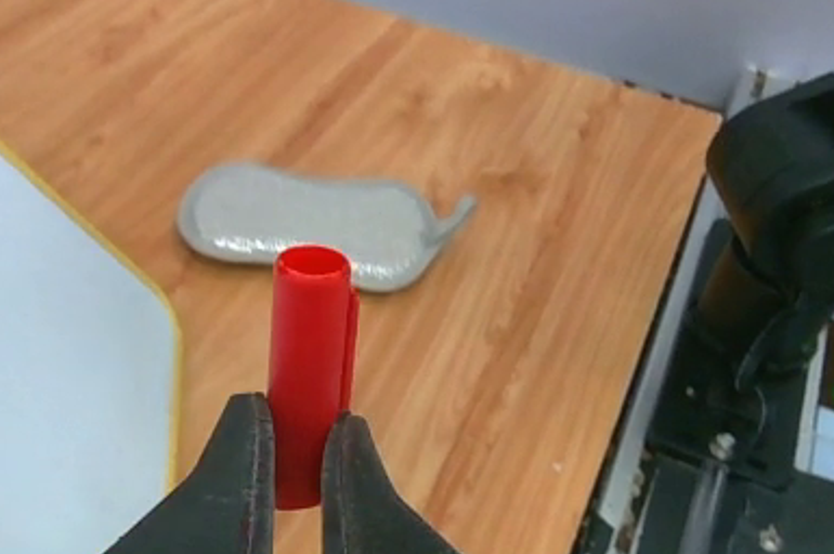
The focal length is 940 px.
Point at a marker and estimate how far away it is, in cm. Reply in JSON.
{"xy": [313, 284], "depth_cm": 12.9}
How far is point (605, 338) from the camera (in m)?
0.524
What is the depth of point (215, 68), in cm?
69.2
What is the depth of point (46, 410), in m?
0.358
